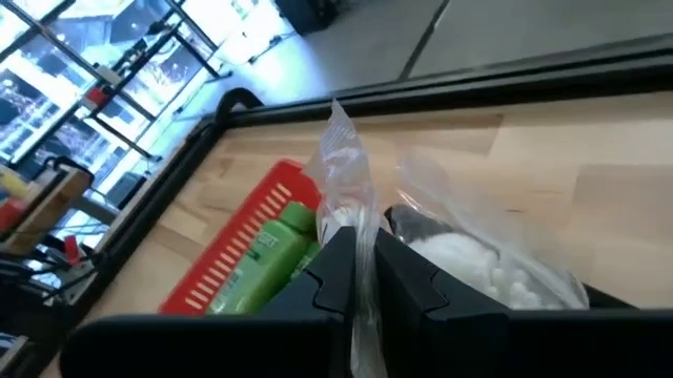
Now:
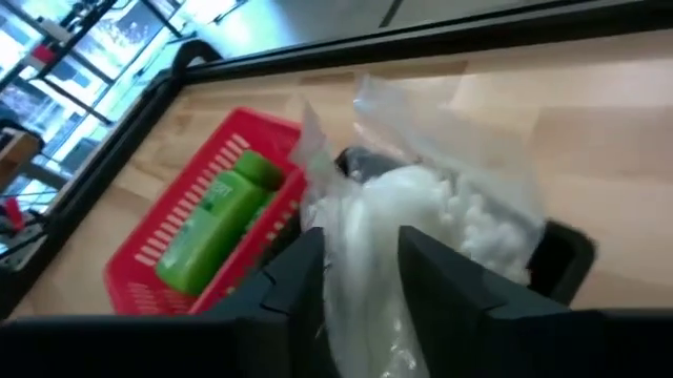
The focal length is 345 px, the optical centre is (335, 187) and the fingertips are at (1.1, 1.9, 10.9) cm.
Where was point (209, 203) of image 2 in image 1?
[256, 252]
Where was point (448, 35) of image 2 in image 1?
[479, 91]
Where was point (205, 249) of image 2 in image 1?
[253, 297]
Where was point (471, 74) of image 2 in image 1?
[507, 127]
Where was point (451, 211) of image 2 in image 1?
[496, 284]
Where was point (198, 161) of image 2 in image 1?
[244, 209]
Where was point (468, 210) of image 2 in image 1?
[513, 285]
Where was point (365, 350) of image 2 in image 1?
out of view
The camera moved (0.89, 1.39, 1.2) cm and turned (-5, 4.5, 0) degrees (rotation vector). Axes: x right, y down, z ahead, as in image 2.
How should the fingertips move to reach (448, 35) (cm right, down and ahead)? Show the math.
Same point in image 1: (479, 91)
Lens distortion: small
With the camera's turn undone = (479, 91) rotated by (5, -4.5, 0) degrees = (452, 61)
Disparity in y = 61 - 35 = 26 px
Pixels from centre = 61 - 187 = -126 px
Depth = (focal length * move down - pixels from centre * move ahead) / disparity = (345 * 1.39 - (-126) * 1.2) / 26 = (479.55 - (-151.2)) / 26 = 630.75 / 26 = 24.3 cm
Right of the camera ~ 8.1 cm
Down from the camera ~ -10.8 cm
From the fingertips = (right, down, depth) - fingertips = (8.1, -10.8, 24.3) - (1.1, 1.9, 10.9) = (7.0, -12.7, 13.4) cm
Is that point where the fingertips would close? no
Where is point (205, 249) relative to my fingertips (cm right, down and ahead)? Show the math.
Same point in image 1: (253, 297)
Lens distortion: small
With the camera's turn undone = (253, 297) rotated by (5, -4.5, 0) degrees = (226, 267)
Disparity in x = 226 - 205 = 21 px
Pixels from centre = 226 - 335 = -109 px
Depth = (focal length * move right - pixels from centre * move ahead) / disparity = (345 * 0.89 - (-109) * 1.2) / 21 = (307.05 - (-130.8)) / 21 = 437.85 / 21 = 20.9 cm
Right of the camera = (x - centre x) * depth / focal length = (205 - 335) * 20.9 / 345 = -7.9 cm
Down from the camera = (y - centre y) * depth / focal length = (249 - 187) * 20.9 / 345 = 3.8 cm
From the fingertips = (right, down, depth) - fingertips = (-7.9, 3.8, 20.9) - (1.1, 1.9, 10.9) = (-9.0, 1.9, 10.0) cm
Is that point where the fingertips would close? no
